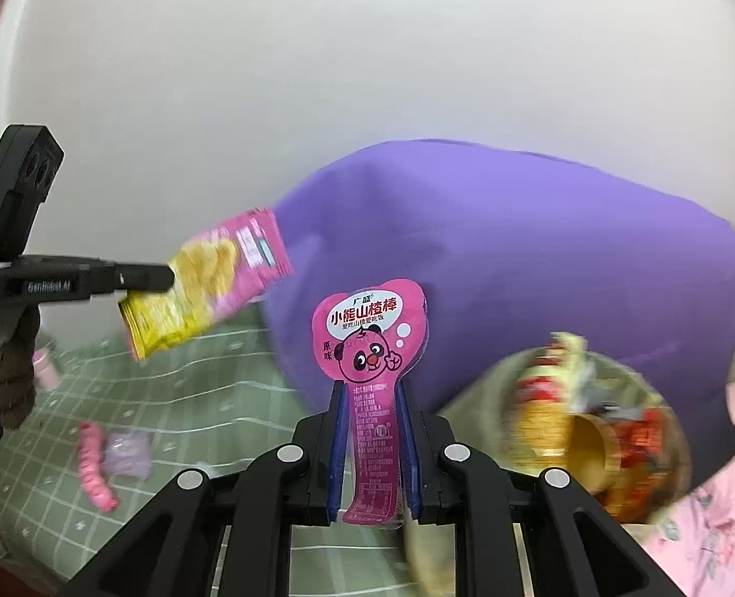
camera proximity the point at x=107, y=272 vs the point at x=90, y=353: the point at x=107, y=272
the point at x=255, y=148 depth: 34.8 centimetres
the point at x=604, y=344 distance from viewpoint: 36.0 centimetres
